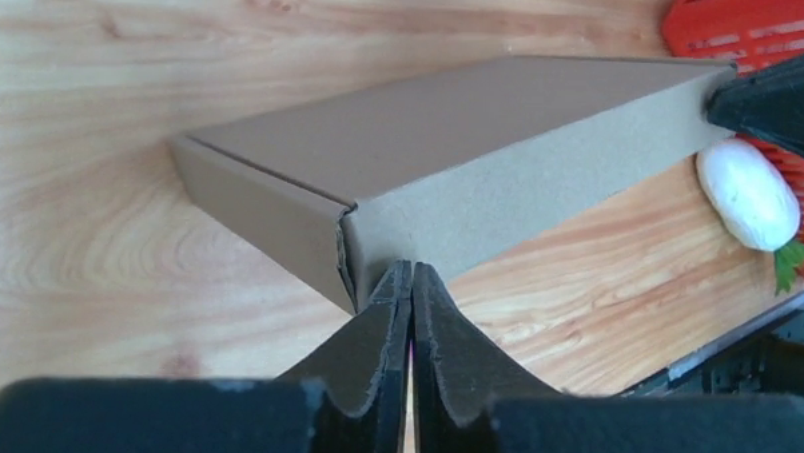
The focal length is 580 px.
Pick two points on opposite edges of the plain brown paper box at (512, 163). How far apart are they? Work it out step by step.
Actual span: about 18.5 cm
Edge pixels: (232, 231), (703, 118)
Apparent span = sqrt((703 - 232)^2 + (231 - 118)^2) = 484 px
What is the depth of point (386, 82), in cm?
29.9
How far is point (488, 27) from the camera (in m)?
0.34
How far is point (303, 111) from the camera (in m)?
0.25
